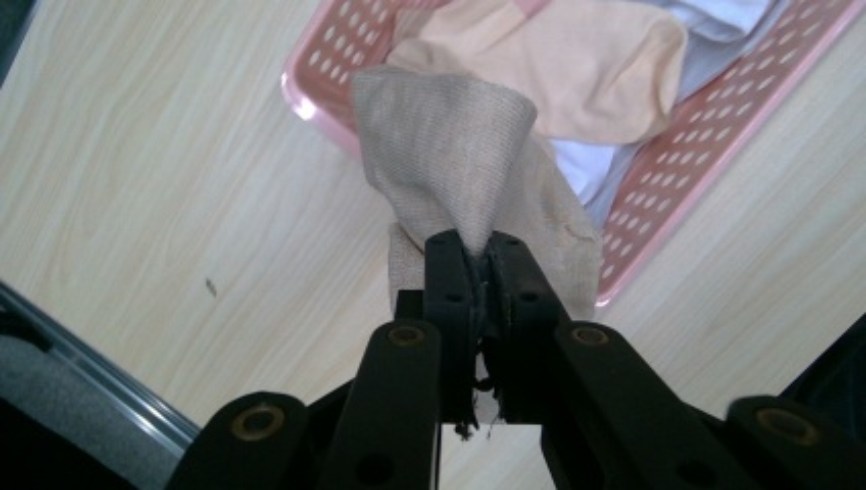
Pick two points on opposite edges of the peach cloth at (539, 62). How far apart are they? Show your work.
Physical size ≈ 17.4 cm
Opposite edges: (395, 42), (676, 82)
Apparent size = √((676 - 395)² + (82 - 42)²) = 284 px
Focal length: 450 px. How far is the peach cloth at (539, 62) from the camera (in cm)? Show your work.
Distance from the camera = focal length × physical size / apparent size = 450 × 17.4 / 284 = 27.6 cm
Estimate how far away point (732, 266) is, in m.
0.303
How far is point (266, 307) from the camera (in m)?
0.344
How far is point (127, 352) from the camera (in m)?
0.365
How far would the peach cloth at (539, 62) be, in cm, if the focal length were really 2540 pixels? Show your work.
Distance from the camera = focal length × physical size / apparent size = 2540 × 17.4 / 284 = 155.6 cm
